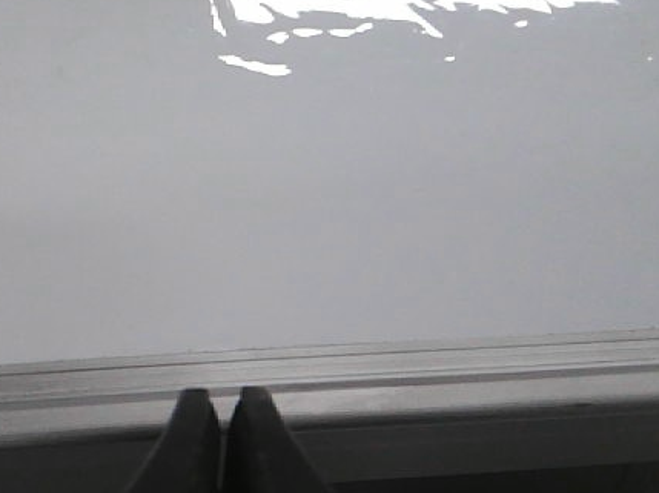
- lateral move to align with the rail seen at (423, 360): Right: 5 centimeters.
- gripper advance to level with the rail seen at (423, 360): 7 centimeters.
